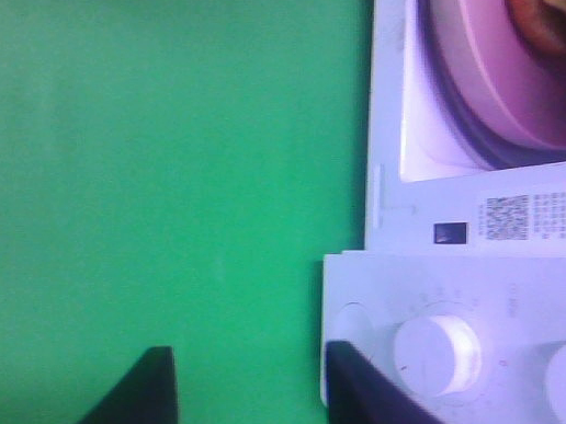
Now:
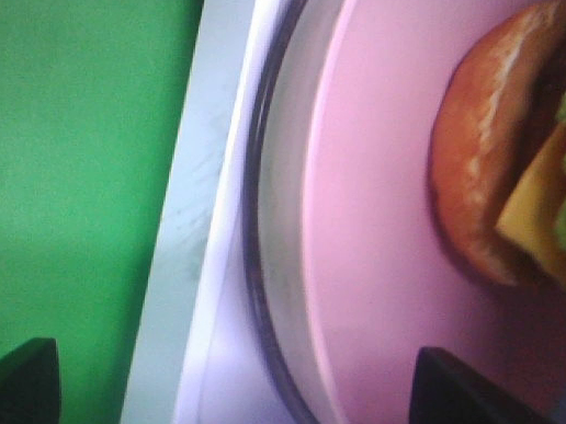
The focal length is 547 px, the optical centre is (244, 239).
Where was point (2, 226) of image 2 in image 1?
[313, 41]
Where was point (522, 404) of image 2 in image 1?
on the gripper
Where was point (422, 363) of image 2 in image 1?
on the gripper
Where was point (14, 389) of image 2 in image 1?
on the gripper
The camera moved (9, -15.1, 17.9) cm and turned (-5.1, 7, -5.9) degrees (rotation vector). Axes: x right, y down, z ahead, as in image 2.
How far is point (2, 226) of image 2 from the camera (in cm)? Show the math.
Match in image 1: (313, 41)
Lens distortion: small
Corrected for the turn = (313, 41) rotated by (5.1, -7, 5.9) degrees = (270, -9)
Disparity in x = 270 - 2 = 268 px
Pixels from centre = 270 - 244 = 26 px
Depth = (focal length * move right - pixels from centre * move ahead) / disparity = (547 * 9 - 26 * 17.9) / 268 = (4923 - 465.4) / 268 = 4457.6 / 268 = 16.6 cm
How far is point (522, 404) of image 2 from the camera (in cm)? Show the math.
Match in image 1: it moves with the camera, so can't triangulate
Depth ~ 9.6 cm
